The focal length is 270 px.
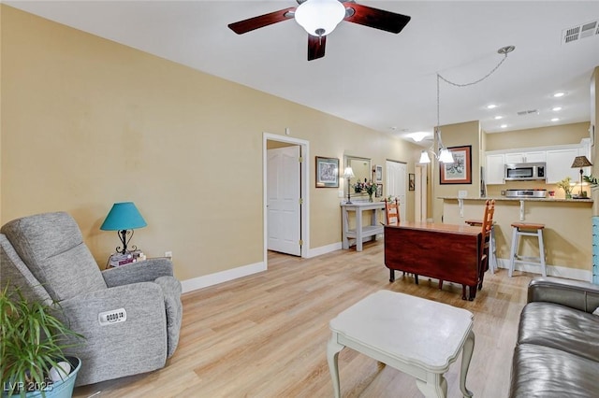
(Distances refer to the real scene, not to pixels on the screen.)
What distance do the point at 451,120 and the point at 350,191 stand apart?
2514mm

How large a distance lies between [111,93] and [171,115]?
0.58 m

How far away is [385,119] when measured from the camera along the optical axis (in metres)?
5.57

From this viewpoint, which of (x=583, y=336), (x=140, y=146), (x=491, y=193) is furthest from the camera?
(x=491, y=193)

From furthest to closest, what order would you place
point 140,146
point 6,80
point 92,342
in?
1. point 140,146
2. point 6,80
3. point 92,342

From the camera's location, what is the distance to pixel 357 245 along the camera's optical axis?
17.6 feet

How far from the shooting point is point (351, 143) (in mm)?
5852

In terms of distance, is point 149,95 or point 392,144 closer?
point 149,95

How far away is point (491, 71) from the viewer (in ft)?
10.9

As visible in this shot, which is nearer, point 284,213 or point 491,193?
point 284,213

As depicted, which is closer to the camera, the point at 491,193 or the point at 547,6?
the point at 547,6

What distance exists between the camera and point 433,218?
20.8 feet

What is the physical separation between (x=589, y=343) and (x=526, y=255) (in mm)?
3317

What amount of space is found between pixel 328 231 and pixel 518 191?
462 centimetres

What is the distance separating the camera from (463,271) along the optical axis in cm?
295

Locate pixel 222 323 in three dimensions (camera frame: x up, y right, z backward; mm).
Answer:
(-1159, -716, -2516)

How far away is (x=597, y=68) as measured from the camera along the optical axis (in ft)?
10.6

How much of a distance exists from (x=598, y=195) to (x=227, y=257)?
4630 mm

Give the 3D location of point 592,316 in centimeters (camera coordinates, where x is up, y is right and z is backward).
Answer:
(-69, 172, -159)

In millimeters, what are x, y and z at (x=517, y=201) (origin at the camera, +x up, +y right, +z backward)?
(-35, 3244, -4043)

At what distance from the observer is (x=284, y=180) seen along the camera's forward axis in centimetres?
509

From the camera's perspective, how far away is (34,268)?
1.59 meters

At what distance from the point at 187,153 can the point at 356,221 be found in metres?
3.59
